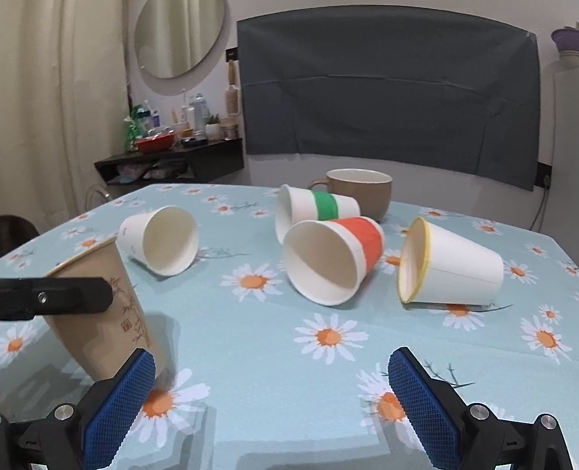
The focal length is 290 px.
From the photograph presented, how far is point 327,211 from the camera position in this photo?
0.330m

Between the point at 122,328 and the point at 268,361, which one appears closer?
the point at 122,328

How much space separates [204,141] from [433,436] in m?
1.158

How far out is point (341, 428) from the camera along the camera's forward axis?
0.136 m

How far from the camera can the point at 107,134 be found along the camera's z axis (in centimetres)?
116.0

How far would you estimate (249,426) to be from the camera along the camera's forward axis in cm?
13.7

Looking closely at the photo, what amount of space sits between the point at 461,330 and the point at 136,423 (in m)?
0.255

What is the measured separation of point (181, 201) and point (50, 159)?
921mm

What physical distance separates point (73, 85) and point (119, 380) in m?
1.451

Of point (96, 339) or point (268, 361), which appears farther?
point (268, 361)

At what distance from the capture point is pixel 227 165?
1.124 metres

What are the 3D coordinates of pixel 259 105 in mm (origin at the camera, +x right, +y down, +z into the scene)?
(-111, -523, 1088)

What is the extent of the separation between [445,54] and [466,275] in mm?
930

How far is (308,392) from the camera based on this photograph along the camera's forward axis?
0.528 feet

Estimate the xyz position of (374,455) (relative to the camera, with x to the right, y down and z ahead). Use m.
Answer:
(0.049, 0.115, 0.118)

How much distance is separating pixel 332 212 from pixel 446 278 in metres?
0.156

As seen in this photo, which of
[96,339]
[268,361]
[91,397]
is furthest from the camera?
[268,361]

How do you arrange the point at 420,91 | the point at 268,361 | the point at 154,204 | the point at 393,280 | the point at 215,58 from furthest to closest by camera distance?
1. the point at 215,58
2. the point at 420,91
3. the point at 154,204
4. the point at 393,280
5. the point at 268,361

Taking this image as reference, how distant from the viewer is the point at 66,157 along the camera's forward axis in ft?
3.229

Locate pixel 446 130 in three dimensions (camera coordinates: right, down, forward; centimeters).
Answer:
(53.5, -36.9, 84.7)

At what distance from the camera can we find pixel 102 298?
122 millimetres

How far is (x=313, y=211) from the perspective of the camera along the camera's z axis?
1.056 ft

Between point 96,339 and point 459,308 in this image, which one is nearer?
point 96,339
